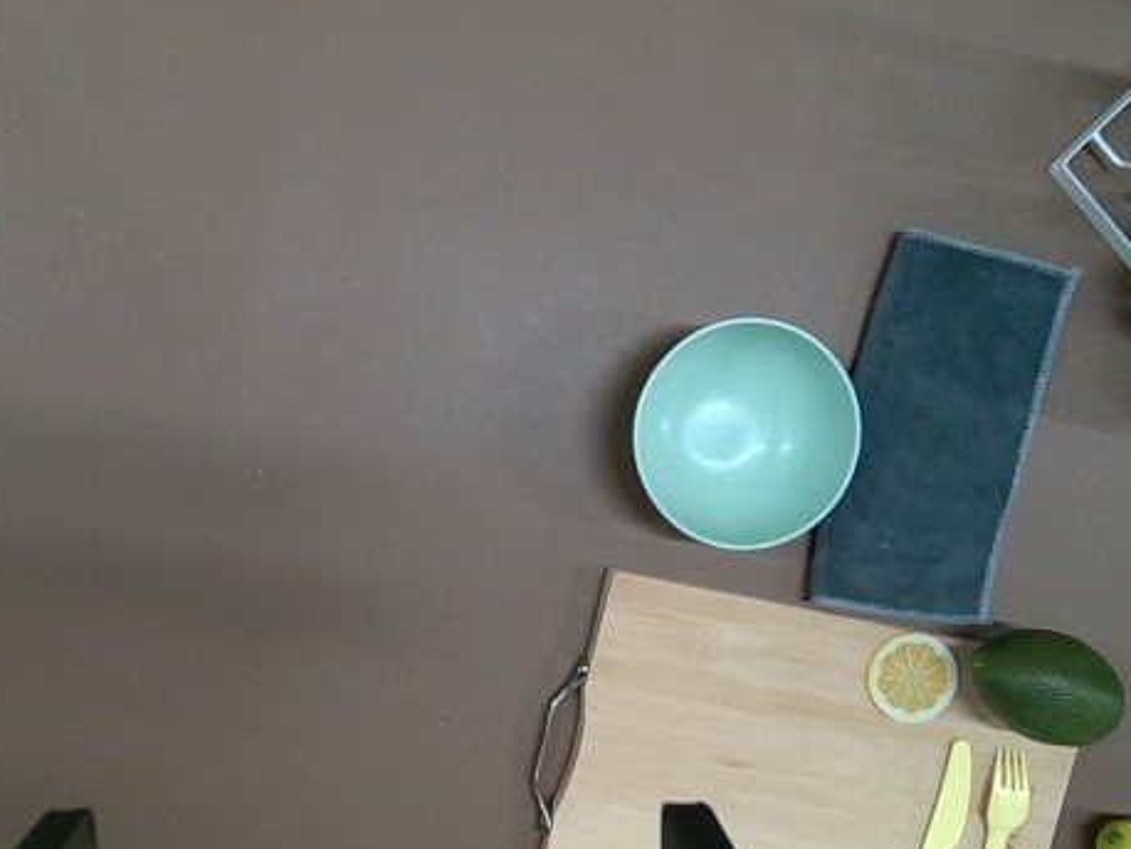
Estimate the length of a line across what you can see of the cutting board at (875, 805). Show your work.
Physical size ~ 32.5 cm
Opposite edges: (576, 746), (1051, 841)
Size in the image = sqrt((1051 - 576)**2 + (841 - 746)**2) = 484 px
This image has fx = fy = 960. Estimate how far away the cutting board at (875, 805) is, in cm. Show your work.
Depth = focal length * physical size / size in the image = 960 * 32.5 / 484 = 64.5 cm
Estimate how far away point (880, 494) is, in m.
0.60
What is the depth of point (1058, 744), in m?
0.57
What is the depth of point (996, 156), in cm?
58.7
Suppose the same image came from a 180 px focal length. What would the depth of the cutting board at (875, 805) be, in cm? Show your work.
Depth = focal length * physical size / size in the image = 180 * 32.5 / 484 = 12.1 cm
